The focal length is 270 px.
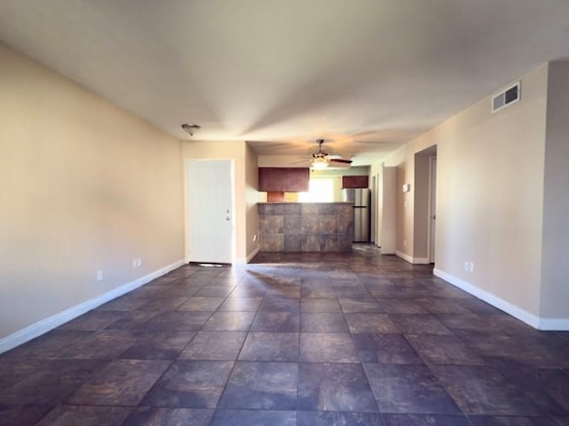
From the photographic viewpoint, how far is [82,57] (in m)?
2.41

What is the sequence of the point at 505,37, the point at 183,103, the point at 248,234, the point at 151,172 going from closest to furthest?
the point at 505,37 → the point at 183,103 → the point at 151,172 → the point at 248,234

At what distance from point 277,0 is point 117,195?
299 centimetres

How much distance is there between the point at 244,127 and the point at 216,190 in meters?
1.57

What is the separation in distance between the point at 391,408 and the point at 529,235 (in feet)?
7.39

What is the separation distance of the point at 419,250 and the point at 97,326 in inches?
210

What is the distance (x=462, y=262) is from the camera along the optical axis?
3.73 meters

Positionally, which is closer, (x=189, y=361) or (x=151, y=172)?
(x=189, y=361)

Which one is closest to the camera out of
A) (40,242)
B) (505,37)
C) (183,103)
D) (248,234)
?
(505,37)

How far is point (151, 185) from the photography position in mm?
4379

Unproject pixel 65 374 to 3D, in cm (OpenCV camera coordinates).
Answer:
(-153, 113, 197)

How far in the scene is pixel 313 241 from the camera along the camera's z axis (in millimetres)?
7006

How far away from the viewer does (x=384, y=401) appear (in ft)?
5.31

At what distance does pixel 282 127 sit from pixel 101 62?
2.55 m

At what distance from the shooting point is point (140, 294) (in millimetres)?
3706

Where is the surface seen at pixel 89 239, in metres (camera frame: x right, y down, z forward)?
(-2.15, 0.30, 3.12)

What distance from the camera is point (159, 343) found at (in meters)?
2.38

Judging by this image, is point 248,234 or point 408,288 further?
point 248,234

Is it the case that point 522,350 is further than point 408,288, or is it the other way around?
point 408,288

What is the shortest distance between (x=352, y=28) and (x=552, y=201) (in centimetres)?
238

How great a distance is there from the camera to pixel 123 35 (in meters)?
2.07

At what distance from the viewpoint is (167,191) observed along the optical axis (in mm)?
4925

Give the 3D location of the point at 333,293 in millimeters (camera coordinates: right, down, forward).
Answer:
(666, 1087, 3695)
